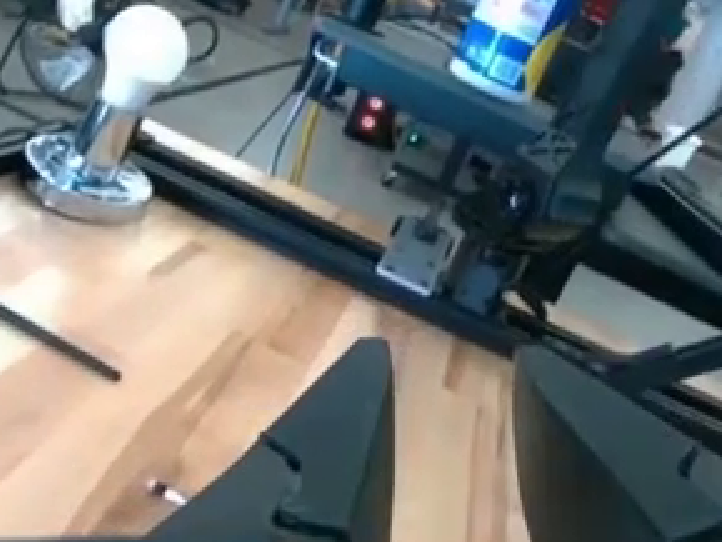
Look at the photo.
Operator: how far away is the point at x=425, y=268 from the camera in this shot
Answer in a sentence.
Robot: The z-distance from the camera to the point at x=425, y=268 is 70.3 centimeters.
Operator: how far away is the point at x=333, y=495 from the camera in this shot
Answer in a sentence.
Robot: The z-distance from the camera to the point at x=333, y=495 is 6.7 centimeters.
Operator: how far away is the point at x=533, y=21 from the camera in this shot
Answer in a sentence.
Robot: The z-distance from the camera to the point at x=533, y=21 is 90.3 centimeters.
